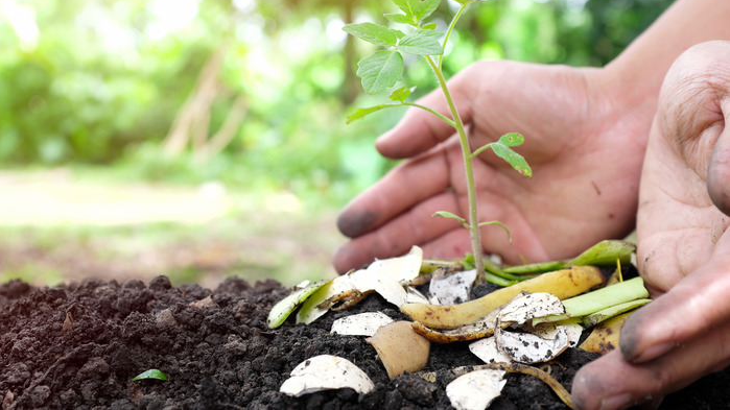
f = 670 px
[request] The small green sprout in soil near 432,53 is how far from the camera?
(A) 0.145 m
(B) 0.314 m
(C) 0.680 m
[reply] B
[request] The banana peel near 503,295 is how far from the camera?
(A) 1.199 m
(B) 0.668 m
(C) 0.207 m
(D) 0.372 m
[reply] D
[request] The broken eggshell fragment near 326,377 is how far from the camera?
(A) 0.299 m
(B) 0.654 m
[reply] A
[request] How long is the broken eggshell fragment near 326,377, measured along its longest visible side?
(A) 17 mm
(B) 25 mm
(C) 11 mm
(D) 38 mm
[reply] D
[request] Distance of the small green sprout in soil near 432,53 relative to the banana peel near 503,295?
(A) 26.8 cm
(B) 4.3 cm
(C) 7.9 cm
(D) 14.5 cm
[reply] D
